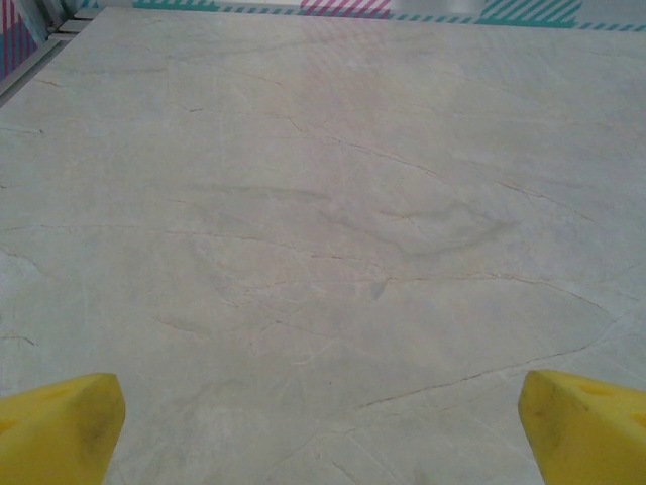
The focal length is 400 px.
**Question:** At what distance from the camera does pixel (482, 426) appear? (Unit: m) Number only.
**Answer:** 0.142

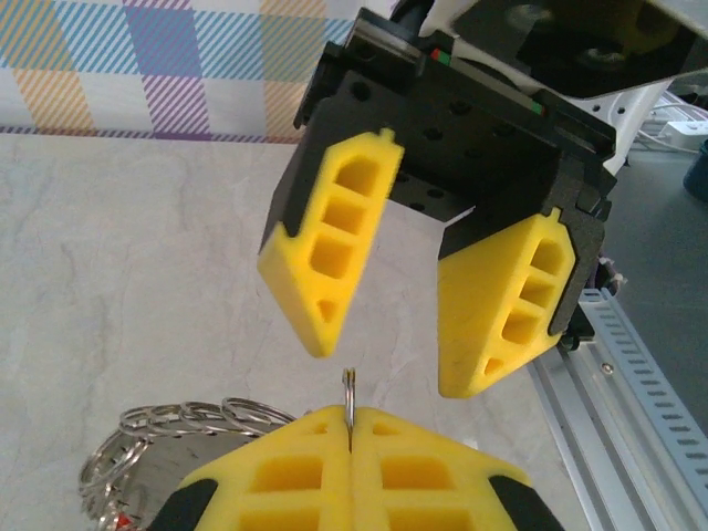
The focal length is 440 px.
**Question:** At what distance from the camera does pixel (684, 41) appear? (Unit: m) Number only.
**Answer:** 0.087

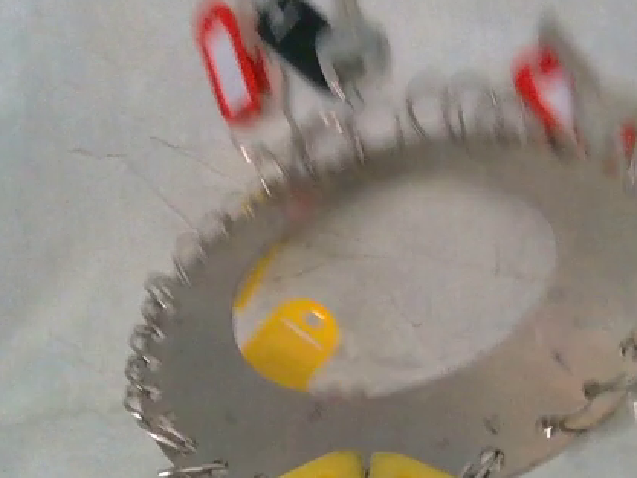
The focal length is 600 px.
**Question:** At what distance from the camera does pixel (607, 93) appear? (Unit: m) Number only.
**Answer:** 0.187

